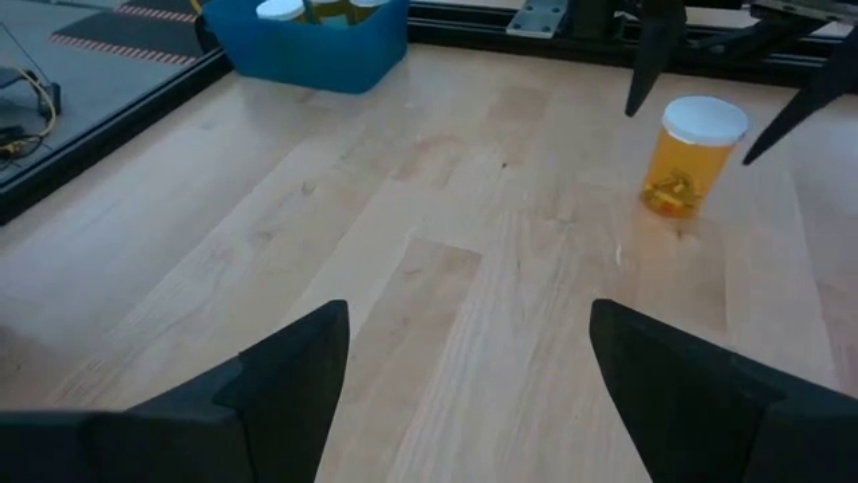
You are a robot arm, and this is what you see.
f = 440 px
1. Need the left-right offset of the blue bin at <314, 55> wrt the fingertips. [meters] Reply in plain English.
To line the gripper up with the blue bin, it needs to move 0.123 meters to the left.
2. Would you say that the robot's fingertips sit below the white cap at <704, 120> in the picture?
Yes.
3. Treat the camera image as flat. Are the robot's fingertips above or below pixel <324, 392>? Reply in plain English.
In the camera image, the robot's fingertips are above pixel <324, 392>.
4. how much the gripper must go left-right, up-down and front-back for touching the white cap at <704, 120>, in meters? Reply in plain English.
The TCP reaches the white cap at <704, 120> after a tool-frame translation of 0.149 meters to the right, 0.038 meters up and 0.166 meters forward.
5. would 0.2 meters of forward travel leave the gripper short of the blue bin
yes
